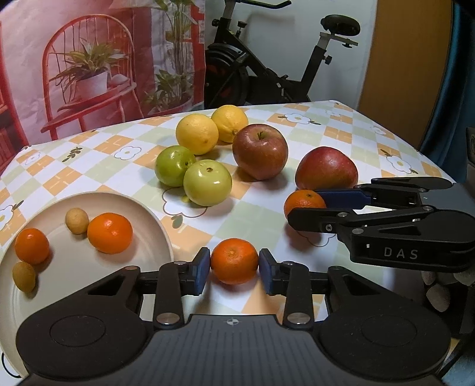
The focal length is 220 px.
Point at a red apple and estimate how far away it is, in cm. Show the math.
Pixel: (259, 146)
Endpoints: (238, 132), (283, 167)
Size in the image = sqrt((283 - 238)**2 + (167 - 132)**2) = 57 px
Physical size ~ 6.4 cm
Distance = focal length * physical size / size in the image = 220 * 6.4 / 57 = 24.7 cm
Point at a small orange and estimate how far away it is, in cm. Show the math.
Pixel: (234, 259)
Endpoints: (234, 238), (234, 284)
Size in the image = 284 - 238 = 46 px
Physical size ~ 3.3 cm
Distance = focal length * physical size / size in the image = 220 * 3.3 / 46 = 15.8 cm
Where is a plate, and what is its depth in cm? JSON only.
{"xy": [73, 266], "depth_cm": 16.2}
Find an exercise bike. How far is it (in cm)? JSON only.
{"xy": [228, 85], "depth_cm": 126.2}
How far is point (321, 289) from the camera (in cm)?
9.1
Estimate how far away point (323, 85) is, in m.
1.245
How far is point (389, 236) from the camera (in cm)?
9.6
